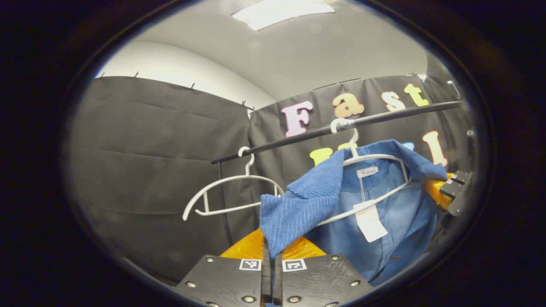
**Question:** What's the extra depth of the surface at (x=271, y=181) beyond the black rail @ (x=384, y=117)? No need to be exact.
**Answer:** Roughly 0.27 m

**Question:** Report the depth value at the surface at (x=291, y=122). No need to be exact.
**Answer:** Roughly 1.10 m

**Question:** ok so the surface at (x=292, y=167) and the surface at (x=245, y=135), which one is further away from the camera in this shot
**Answer:** The surface at (x=245, y=135)

**Question:** How long would a straight line from the surface at (x=236, y=139) to the black rail @ (x=384, y=117) be? No need to be exact.
**Answer:** Roughly 1.11 m

